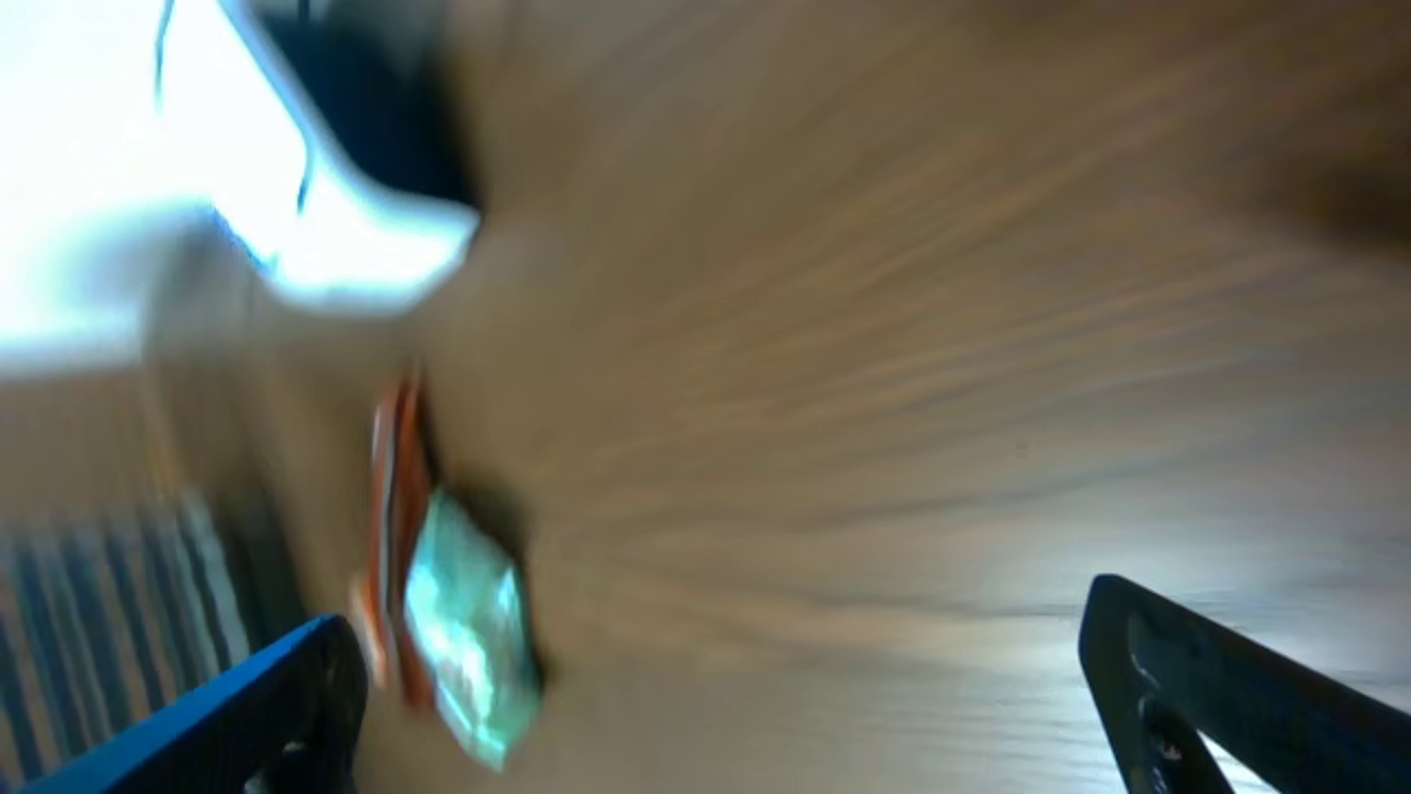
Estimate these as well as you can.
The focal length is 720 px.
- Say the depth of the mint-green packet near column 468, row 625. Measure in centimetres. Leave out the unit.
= 32
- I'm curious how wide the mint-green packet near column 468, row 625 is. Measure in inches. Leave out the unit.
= 2
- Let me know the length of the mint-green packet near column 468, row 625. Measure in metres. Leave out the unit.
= 0.12
